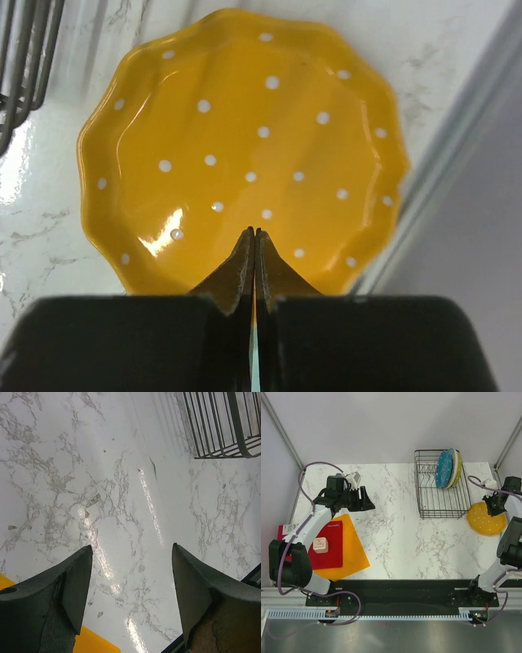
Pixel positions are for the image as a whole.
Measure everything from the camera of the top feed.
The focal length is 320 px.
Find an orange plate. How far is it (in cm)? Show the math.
Pixel: (245, 138)
Edges: (79, 135), (399, 190)
Size in pixels = √((399 - 79)² + (190 - 135)²) = 325 px
Real size ≈ 19.1 cm
Distance from the camera = focal length · real size / size in pixels = 320 · 19.1 / 325 = 18.8 cm
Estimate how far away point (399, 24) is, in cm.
19.1
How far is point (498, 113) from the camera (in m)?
0.258
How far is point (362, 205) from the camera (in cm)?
21.9
